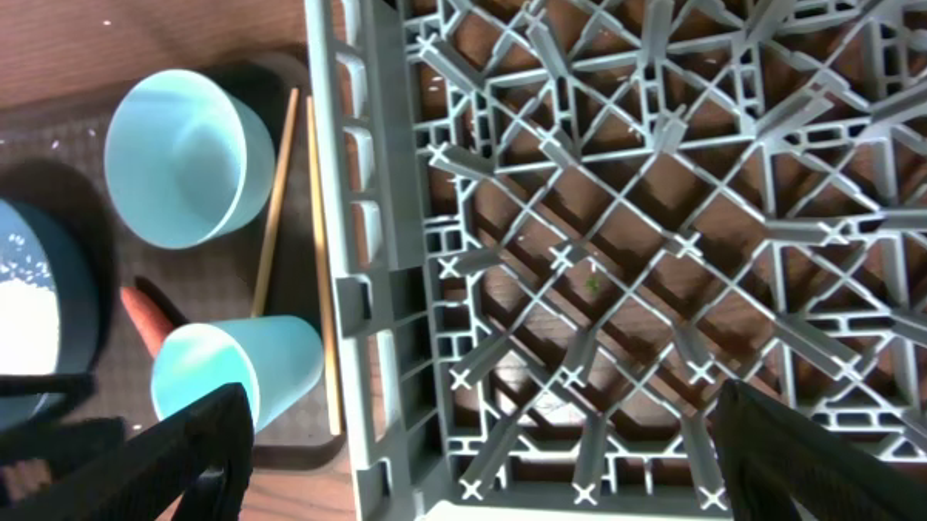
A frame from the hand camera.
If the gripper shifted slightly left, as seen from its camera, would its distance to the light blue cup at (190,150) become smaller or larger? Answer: smaller
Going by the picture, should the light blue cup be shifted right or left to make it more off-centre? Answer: left
